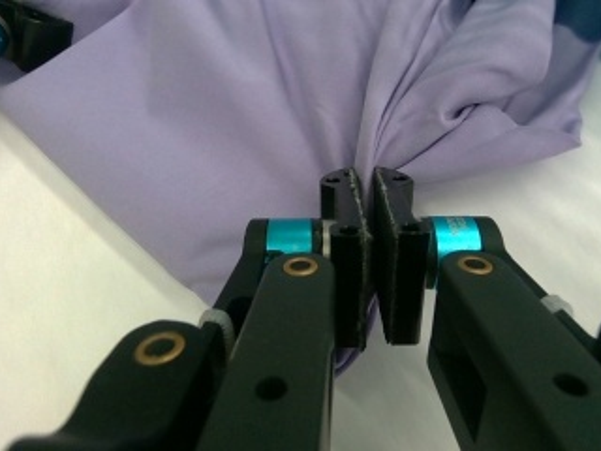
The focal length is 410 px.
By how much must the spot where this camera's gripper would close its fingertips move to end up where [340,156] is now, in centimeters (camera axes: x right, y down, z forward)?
(-0.6, -2.5, 0.0)

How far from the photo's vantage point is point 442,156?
106mm

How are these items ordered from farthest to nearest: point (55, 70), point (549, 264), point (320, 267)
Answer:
point (55, 70)
point (549, 264)
point (320, 267)

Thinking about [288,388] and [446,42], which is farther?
[446,42]

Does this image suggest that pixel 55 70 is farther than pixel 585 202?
Yes

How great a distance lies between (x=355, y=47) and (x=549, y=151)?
0.205ft

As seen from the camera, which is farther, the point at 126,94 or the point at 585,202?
the point at 126,94

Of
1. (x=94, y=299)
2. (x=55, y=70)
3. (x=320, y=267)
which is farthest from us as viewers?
(x=55, y=70)

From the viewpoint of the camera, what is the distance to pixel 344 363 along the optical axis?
0.10m

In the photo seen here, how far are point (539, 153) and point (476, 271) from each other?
57 mm

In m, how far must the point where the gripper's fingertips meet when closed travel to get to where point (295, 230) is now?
0.03

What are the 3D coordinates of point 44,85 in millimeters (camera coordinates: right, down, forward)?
(-92, -50, 153)

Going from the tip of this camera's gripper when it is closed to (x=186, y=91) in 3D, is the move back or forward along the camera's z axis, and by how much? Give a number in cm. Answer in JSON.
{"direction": "forward", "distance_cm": 2.4}

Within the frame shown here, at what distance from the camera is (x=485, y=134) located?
104 mm

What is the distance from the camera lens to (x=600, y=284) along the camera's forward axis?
9.9 cm

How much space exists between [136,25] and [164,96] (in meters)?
0.04

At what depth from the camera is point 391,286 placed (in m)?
0.08

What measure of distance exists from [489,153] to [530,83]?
2.5 cm

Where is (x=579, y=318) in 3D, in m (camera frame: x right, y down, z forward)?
(0.070, 0.023, 0.097)

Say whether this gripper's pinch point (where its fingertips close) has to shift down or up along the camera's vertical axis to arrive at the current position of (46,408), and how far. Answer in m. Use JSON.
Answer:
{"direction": "down", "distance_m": 0.043}

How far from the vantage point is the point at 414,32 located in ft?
0.38

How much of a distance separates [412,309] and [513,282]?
2.2 centimetres

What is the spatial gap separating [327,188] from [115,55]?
0.11 meters

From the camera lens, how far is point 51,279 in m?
0.13

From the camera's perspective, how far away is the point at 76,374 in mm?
116

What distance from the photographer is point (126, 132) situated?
0.456 ft

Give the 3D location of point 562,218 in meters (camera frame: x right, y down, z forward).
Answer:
(0.074, -0.002, 0.110)
